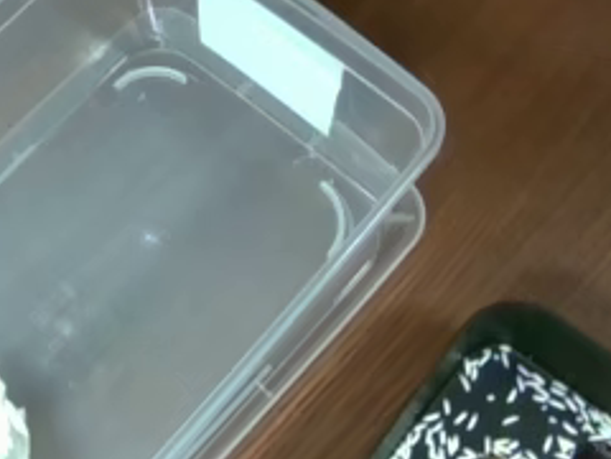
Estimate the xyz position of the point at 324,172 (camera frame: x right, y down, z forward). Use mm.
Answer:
(8, -29, 417)

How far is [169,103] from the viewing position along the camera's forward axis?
42.9cm

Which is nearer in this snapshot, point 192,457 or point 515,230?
point 192,457

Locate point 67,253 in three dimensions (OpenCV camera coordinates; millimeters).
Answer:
(-120, 12, 403)

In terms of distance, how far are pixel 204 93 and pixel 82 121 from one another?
0.219 ft

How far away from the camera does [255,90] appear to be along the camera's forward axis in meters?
0.422

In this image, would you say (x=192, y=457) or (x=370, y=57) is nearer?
(x=370, y=57)

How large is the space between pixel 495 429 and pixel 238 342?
0.381ft

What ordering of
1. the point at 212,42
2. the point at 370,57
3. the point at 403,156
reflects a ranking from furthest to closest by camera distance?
the point at 212,42 → the point at 403,156 → the point at 370,57

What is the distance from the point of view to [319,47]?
1.132 feet

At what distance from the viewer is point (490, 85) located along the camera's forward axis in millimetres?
436

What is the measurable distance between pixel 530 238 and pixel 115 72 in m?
0.224

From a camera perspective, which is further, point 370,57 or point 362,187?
point 362,187

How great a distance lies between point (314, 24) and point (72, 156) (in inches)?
6.12

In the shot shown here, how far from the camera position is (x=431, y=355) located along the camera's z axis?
0.390 m

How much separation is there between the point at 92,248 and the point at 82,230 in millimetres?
11

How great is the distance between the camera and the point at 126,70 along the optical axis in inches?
17.08

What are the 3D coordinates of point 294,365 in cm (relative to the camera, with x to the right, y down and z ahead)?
(-0.7, 6.2, 38.7)

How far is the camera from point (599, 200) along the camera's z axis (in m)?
0.415

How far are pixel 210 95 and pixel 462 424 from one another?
20.0 centimetres

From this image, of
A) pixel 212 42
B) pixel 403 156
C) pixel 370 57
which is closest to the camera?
pixel 370 57

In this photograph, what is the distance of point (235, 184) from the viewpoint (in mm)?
415

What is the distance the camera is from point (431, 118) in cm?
31.7
